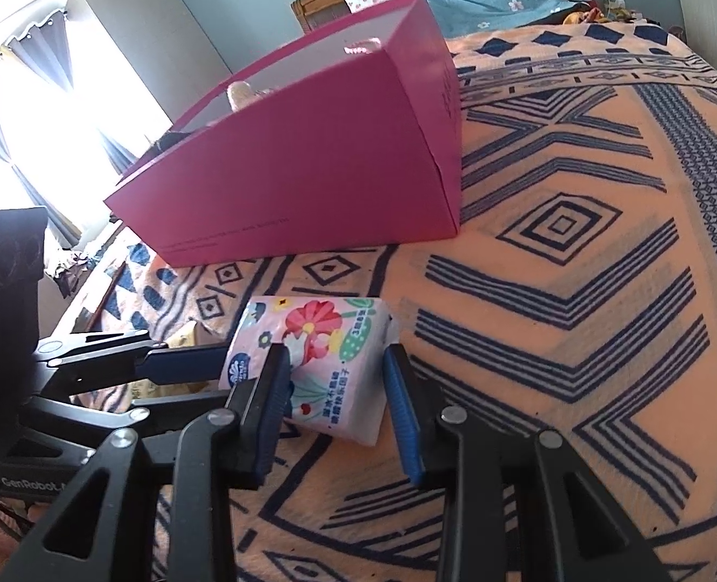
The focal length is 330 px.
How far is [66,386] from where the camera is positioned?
11.5 cm

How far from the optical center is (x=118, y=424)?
84 mm

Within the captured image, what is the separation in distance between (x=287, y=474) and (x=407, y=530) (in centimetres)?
6.0

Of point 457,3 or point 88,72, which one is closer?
point 457,3

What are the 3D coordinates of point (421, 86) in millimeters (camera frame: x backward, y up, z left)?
(-132, 94, -31)

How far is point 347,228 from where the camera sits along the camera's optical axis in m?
0.19

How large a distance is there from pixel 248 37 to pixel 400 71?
9.228ft

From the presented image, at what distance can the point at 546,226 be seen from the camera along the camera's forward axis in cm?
14.9

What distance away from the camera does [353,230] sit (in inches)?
7.45

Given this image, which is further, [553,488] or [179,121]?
[179,121]

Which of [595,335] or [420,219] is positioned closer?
[595,335]

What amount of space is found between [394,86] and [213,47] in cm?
306.1

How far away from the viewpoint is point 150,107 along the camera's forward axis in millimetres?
1826

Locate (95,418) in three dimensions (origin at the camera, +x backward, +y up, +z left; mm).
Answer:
(-83, -47, 90)

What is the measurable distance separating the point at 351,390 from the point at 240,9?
9.429ft

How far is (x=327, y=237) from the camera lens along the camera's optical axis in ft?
0.66

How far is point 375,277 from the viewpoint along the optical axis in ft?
0.59
